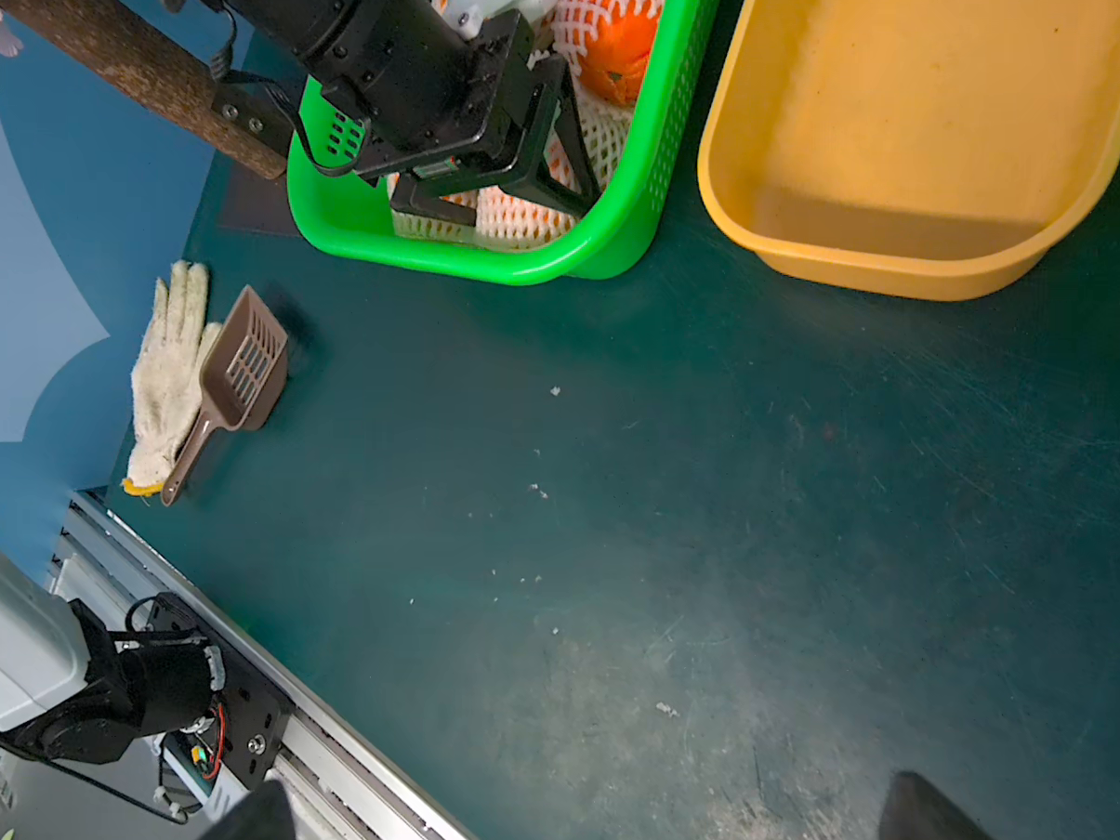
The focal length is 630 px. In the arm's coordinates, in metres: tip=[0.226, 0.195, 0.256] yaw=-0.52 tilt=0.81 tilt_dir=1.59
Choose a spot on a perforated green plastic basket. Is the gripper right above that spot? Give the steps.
Perforated green plastic basket: pixel (340, 209)
Going straight down, the gripper lands at: (817, 677)
Offset right in the picture ~ -0.268 m
Offset up in the picture ~ 0.272 m
Picture right, in the arm's axes = (cos(yaw), sin(yaw)) = (cos(-0.52), sin(-0.52)) = (0.868, -0.497)
Picture up, in the arm's axes = (-sin(yaw), cos(yaw)) = (0.497, 0.868)
Move = offset right * picture right + offset up * picture up = -0.268 * (0.868, -0.497) + 0.272 * (0.497, 0.868) = (-0.097, 0.369) m
New position = tip + move = (0.226, 0.195) + (-0.097, 0.369) = (0.129, 0.564) m
Length of the move = sqrt((-0.097)**2 + 0.369**2) = 0.382 m
Lined up (within 0.02 m)? 0.382 >= 0.02, so no
